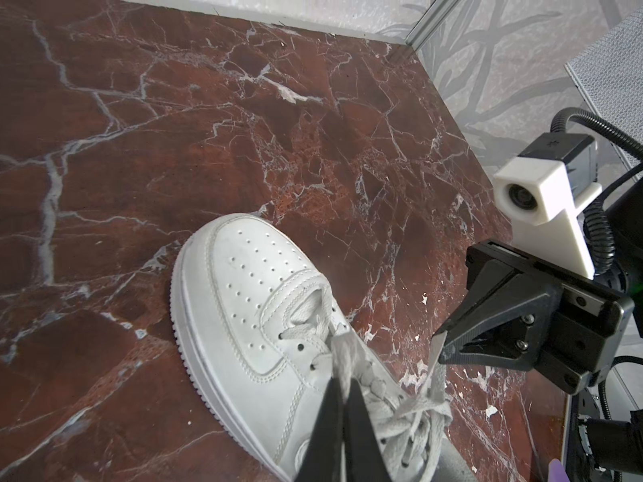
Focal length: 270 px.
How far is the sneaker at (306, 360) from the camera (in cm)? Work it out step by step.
Real size ≈ 10.0 cm
Opposite edges: (237, 442), (344, 317)
Size in the image = √((344 - 237)² + (442 - 317)²) = 165 px
Depth = focal length · real size / size in the image = 270 · 10.0 / 165 = 16.4 cm
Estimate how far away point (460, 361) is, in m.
0.183
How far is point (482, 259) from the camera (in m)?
0.220
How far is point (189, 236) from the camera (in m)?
0.212
